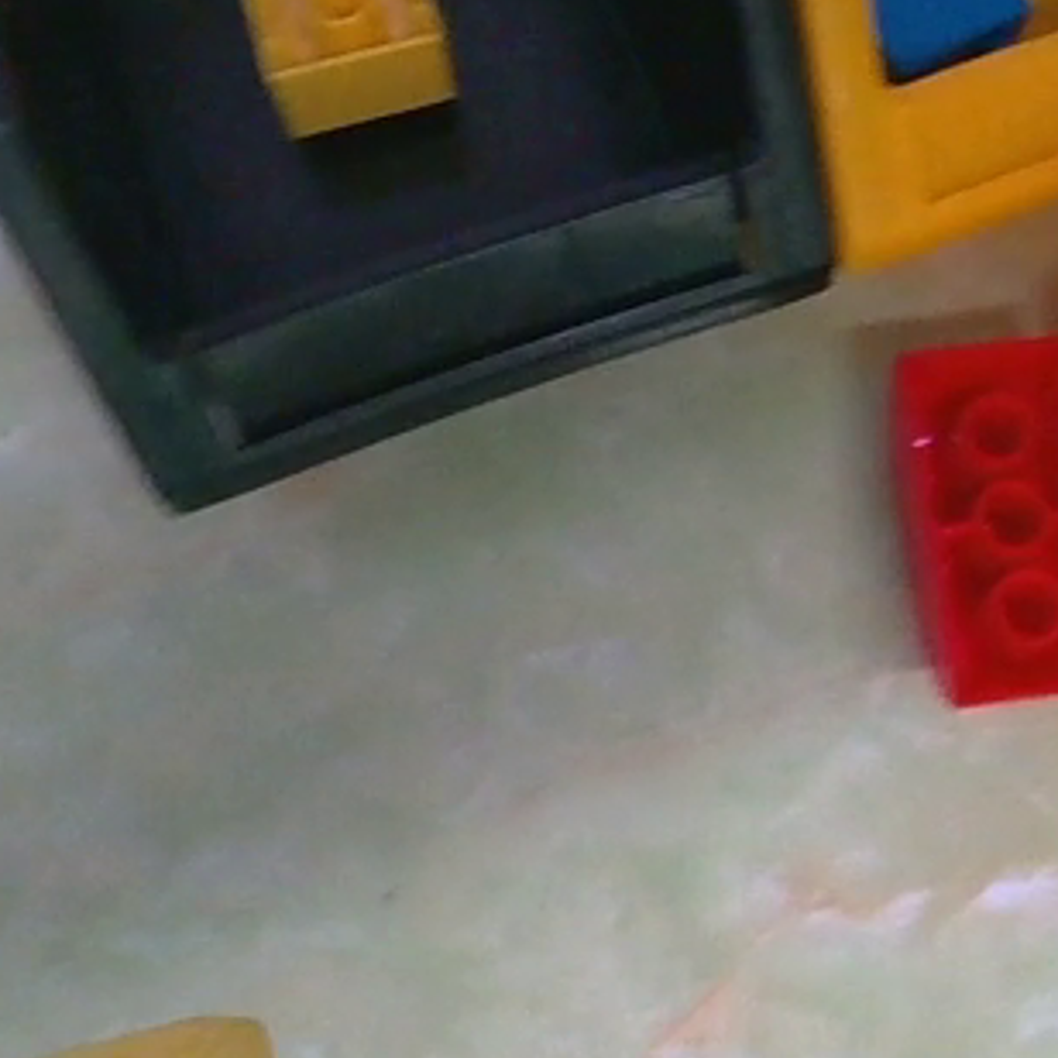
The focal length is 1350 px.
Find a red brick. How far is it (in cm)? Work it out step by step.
Location: (1011, 520)
Edge pixels: (971, 342), (1038, 700)
Size in pixels = √((1038 − 971)² + (700 − 342)²) = 364 px
Physical size ≈ 6.4 cm
Depth = focal length × physical size / size in pixels = 1350 × 6.4 / 364 = 23.7 cm
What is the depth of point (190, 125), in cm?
26.3
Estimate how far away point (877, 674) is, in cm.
24.6
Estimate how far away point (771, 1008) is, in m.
0.230
